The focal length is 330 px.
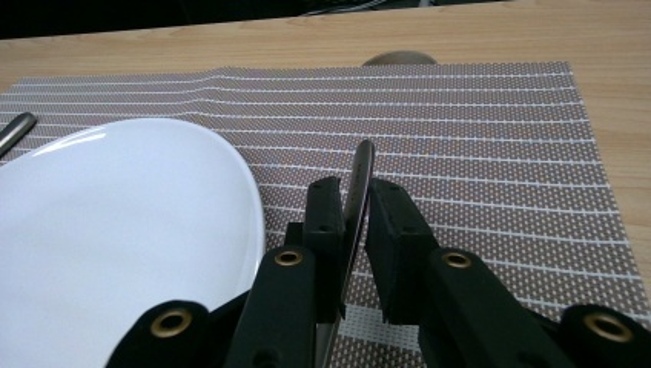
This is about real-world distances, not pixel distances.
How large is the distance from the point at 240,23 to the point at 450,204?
25.3cm

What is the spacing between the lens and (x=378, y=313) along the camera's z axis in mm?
117

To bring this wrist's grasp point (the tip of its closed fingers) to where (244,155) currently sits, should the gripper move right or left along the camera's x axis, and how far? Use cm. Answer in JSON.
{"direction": "left", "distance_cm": 5.3}

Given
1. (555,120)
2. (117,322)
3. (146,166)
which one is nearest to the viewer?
(117,322)

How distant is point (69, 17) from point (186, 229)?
1.373 meters

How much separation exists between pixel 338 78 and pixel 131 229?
14.5cm

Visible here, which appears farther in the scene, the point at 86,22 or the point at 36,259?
the point at 86,22

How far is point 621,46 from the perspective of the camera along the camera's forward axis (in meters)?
0.182

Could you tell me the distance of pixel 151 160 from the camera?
0.185 meters

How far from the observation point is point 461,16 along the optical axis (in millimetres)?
234

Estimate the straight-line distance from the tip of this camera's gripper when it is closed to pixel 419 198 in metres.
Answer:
0.046

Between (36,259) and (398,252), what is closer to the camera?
(398,252)

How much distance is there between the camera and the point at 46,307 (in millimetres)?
141

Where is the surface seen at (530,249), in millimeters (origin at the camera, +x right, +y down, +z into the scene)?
(76, 24, 122)

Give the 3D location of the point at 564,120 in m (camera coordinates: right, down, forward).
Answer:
(0.113, -0.030, 0.156)

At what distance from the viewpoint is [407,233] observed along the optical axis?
74mm

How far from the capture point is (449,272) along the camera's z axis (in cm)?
6.6

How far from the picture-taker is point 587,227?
12.3 centimetres

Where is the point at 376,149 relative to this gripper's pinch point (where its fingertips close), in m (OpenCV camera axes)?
(0.017, -0.024, 0.056)

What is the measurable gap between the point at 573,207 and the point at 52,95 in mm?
370

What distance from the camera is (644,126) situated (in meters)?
0.146

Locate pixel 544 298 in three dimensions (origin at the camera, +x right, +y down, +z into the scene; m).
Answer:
(0.073, 0.038, 0.111)

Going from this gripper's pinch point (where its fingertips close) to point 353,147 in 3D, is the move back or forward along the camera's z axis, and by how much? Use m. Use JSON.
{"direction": "forward", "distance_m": 0.059}

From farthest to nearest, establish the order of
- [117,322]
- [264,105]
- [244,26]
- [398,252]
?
[244,26] > [264,105] > [117,322] > [398,252]

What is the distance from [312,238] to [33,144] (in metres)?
0.263

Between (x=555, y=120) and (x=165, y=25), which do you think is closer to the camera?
(x=555, y=120)

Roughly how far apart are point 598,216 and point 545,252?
2.6 centimetres
